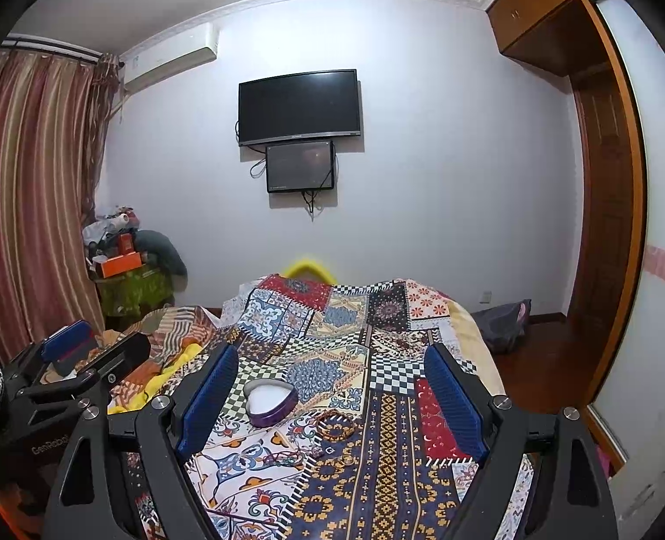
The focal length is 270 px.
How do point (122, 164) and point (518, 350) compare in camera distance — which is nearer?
point (518, 350)

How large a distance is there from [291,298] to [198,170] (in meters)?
1.264

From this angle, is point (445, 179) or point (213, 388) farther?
point (445, 179)

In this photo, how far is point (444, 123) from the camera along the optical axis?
1379 mm

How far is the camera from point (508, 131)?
1335 millimetres

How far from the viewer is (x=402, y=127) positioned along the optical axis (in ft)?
4.630

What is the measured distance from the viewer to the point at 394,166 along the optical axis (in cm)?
148.3

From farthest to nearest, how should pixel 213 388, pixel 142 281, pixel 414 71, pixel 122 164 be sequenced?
pixel 122 164 → pixel 142 281 → pixel 414 71 → pixel 213 388

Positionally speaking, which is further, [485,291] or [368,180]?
[485,291]

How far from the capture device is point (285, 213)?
1.612m

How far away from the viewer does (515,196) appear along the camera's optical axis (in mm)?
1451

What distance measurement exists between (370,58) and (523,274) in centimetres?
178.6

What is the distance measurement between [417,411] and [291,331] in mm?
462

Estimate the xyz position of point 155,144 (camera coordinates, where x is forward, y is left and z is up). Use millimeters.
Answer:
(1520, 1299, 936)

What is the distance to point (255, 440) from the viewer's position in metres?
0.357

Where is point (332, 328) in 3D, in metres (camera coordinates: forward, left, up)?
(0.812, 0.000, -0.179)

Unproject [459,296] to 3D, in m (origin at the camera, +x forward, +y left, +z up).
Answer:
(1.679, -0.861, -0.172)

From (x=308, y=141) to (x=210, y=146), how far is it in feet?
2.214

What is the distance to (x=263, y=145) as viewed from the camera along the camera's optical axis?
59.09 inches

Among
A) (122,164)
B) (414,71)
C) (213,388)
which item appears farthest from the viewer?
(122,164)

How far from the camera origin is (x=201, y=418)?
72 millimetres

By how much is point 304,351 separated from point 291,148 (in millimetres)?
1193

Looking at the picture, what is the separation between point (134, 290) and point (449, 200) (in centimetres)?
203.2
